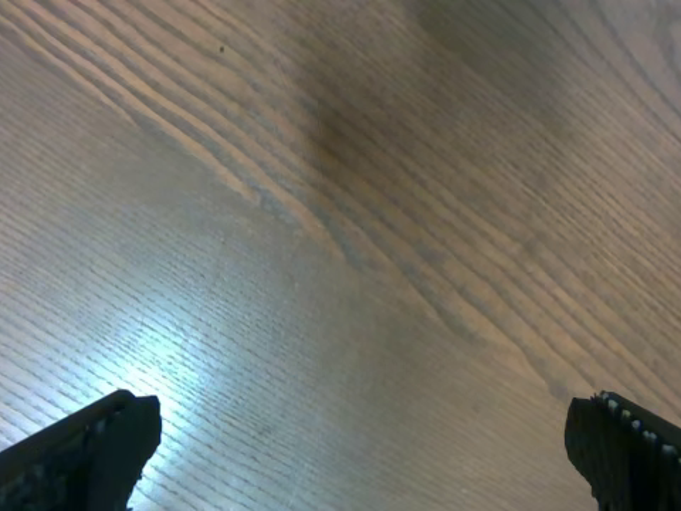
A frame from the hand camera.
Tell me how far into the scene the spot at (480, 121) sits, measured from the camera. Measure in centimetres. Maybe 28.1 centimetres.
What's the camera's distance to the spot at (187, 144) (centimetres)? Around 26.1 centimetres.
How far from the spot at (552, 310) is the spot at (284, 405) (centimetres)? About 18.1 centimetres.
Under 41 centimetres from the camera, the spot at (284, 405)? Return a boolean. true
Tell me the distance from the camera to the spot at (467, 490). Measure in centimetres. Depth: 29.3 centimetres.
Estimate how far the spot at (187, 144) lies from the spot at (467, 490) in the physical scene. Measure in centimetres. ~27.4 centimetres
